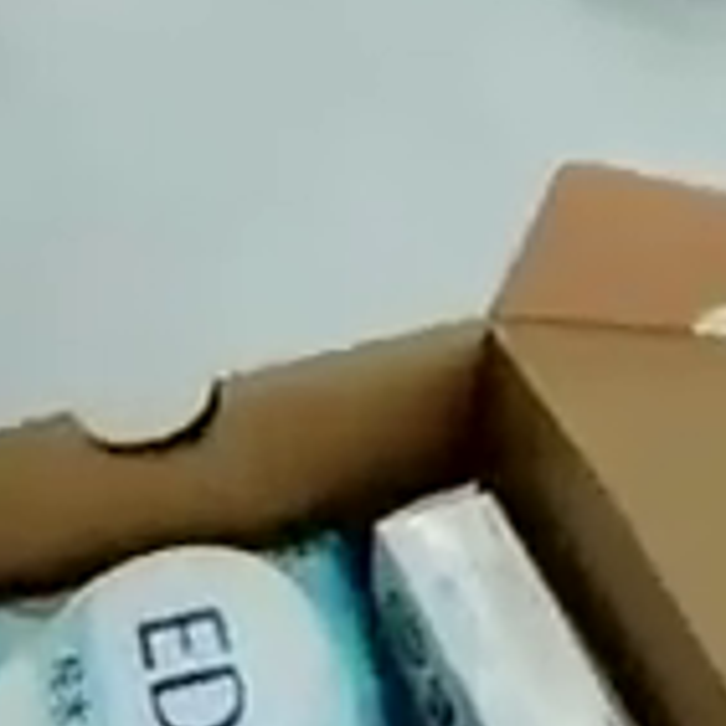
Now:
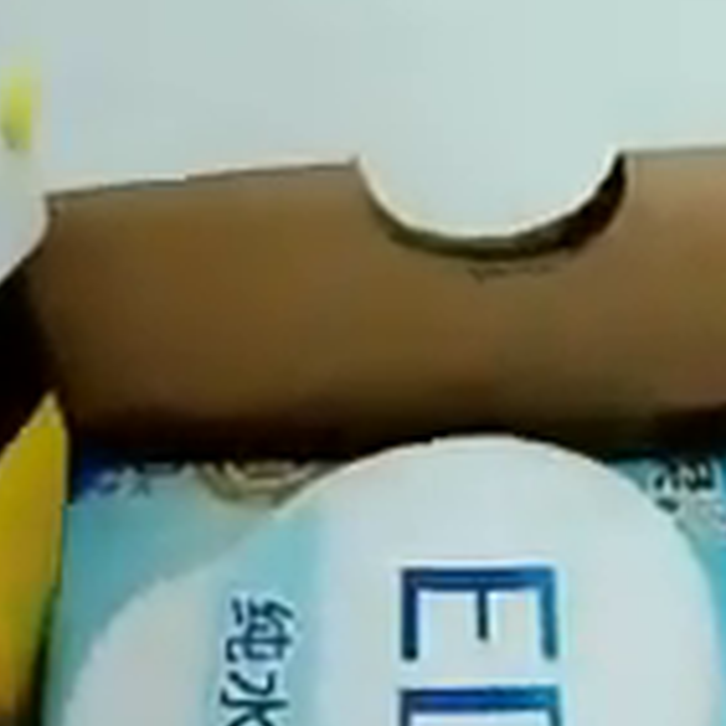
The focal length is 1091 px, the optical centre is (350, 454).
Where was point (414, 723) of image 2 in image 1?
[160, 699]
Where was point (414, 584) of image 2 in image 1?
[145, 631]
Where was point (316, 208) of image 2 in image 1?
[54, 443]
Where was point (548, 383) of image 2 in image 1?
[200, 513]
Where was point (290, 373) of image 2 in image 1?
[53, 532]
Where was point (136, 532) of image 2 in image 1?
out of view
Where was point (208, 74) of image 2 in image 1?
out of view
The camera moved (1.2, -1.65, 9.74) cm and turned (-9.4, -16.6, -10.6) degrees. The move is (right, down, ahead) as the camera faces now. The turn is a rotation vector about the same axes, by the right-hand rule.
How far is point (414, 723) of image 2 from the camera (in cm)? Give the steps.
In image 1: (160, 699)
Lens distortion: too large to triangulate
Depth by eye: about 11.1 cm
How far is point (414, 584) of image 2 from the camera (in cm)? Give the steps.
In image 1: (145, 631)
Lens distortion: small
With the camera's turn undone = (145, 631) rotated by (9.4, 16.6, 10.6) degrees = (451, 438)
Shift in y = 438 - 584 = -146 px
Pixels from centre = 438 - 454 = -16 px
Depth = (focal length * move down - pixels from centre * move ahead) / shift = (1091 * (-1.65) - (-16) * 9.74) / (-146) = (-1800.15 - (-155.84)) / (-146) = -1644.31 / (-146) = 11.3 cm
